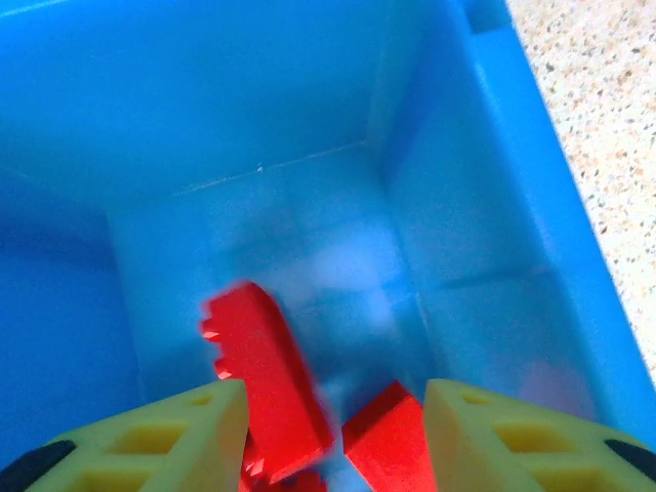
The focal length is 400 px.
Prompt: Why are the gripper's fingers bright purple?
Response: The fingers are actually yellowish-green, not purple.

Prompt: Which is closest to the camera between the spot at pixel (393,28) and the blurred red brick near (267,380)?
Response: the spot at pixel (393,28)

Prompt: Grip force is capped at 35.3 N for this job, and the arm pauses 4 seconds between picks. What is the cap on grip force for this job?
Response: 35.3 N

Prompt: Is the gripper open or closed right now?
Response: The gripper is open, with a gap between its two fingers.

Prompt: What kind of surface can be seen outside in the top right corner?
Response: A pale, speckled surface

